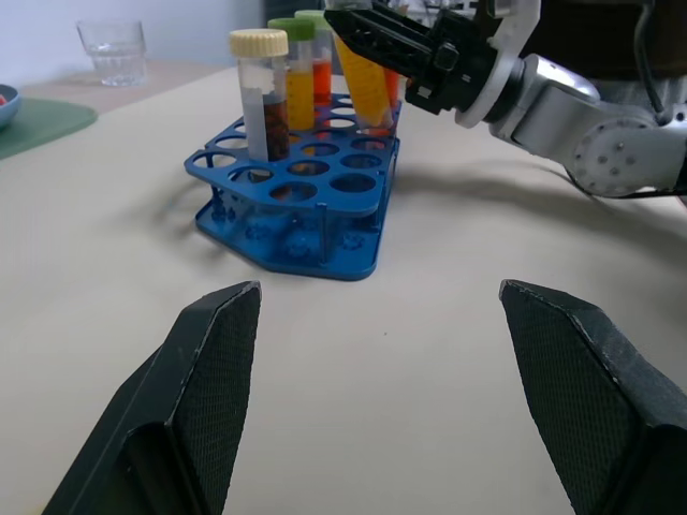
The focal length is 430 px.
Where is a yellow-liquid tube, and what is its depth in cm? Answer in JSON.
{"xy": [366, 81], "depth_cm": 32.5}
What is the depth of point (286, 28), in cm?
30.2
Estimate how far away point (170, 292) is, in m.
0.247
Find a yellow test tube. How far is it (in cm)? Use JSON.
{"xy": [298, 29], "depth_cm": 30.5}
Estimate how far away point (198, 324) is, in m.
0.074
